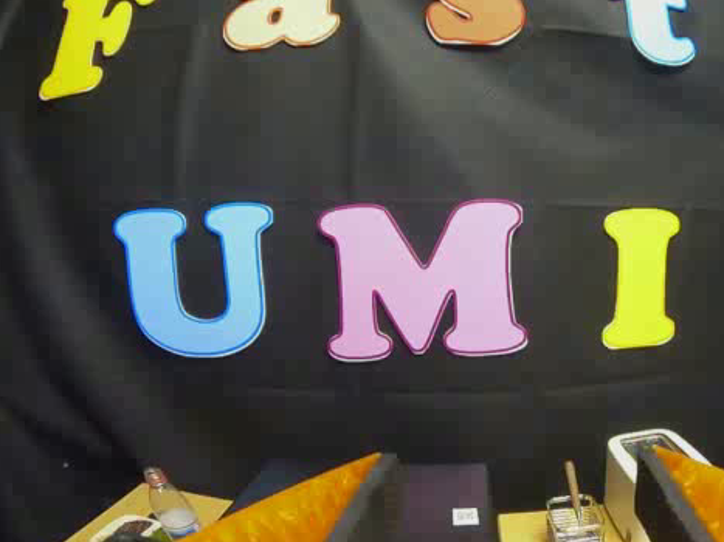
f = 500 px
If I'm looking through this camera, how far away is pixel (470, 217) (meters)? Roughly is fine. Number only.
0.82
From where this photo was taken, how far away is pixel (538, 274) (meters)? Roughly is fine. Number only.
0.81
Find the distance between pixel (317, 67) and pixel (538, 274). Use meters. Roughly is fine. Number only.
0.59
